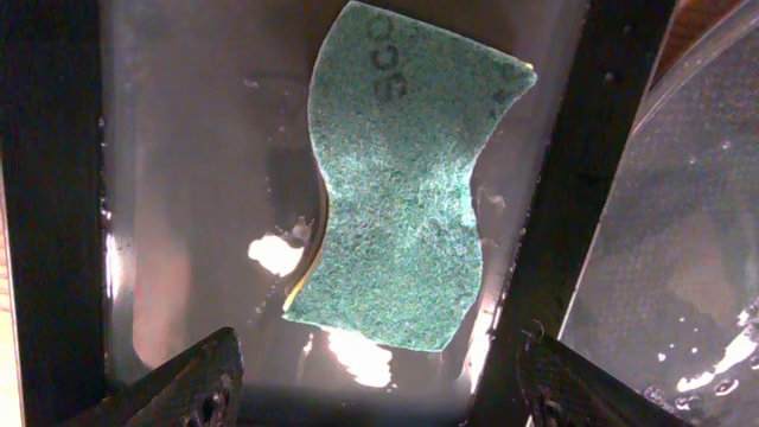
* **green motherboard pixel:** Not found
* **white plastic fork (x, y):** Not in view
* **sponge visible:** Y
